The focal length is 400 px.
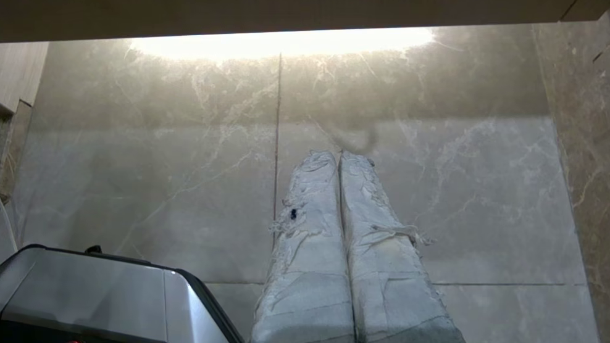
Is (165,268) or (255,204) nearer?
(165,268)

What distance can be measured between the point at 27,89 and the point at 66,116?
0.341 ft

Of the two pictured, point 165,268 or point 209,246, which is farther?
point 209,246

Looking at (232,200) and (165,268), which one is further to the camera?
(232,200)

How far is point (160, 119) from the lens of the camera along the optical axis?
34.51 inches

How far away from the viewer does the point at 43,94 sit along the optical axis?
0.920m

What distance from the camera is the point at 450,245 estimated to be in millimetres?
737

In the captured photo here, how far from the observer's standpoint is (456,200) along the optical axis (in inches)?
30.23

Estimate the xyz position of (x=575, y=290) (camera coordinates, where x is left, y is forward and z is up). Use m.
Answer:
(-0.478, 0.689, -0.212)

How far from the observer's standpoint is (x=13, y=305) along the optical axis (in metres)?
0.503

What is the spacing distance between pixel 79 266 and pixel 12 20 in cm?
44.4

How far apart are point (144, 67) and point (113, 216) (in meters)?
0.358

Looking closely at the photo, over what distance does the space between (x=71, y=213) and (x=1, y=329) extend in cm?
34.4

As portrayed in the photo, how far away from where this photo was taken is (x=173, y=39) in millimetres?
953

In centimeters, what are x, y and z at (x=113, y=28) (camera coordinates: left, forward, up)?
(32.4, 67.7, 24.2)

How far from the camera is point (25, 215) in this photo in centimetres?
81.0

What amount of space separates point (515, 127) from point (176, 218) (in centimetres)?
71.4

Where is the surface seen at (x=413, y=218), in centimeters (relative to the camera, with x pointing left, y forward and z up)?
(-21.0, 76.2, -9.2)

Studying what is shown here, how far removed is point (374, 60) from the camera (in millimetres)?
900

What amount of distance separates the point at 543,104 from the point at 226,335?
770mm

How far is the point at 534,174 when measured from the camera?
0.778 metres
